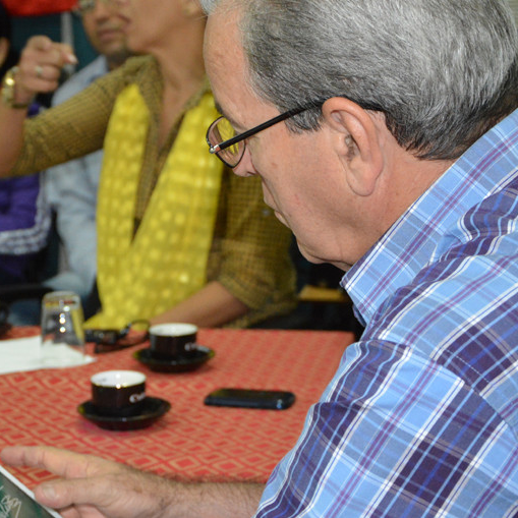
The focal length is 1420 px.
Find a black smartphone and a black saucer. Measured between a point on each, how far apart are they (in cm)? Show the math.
Black smartphone: pixel (250, 398), depth ≈ 173.2 cm
Black saucer: pixel (127, 421), depth ≈ 164.8 cm
Gap across the image ≈ 15.1 cm
Depth gap = 173.2 - 164.8 = 8.4 cm
Distance = sqrt(gap across the image^2 + depth gap^2) = sqrt(15.1^2 + 8.4^2) = 17.3 cm
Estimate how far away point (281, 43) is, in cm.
128.6
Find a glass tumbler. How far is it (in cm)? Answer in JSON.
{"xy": [62, 330], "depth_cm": 195.3}
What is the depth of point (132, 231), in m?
2.594
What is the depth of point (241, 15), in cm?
132.0
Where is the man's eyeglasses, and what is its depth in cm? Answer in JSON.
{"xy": [239, 141], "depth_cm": 136.8}
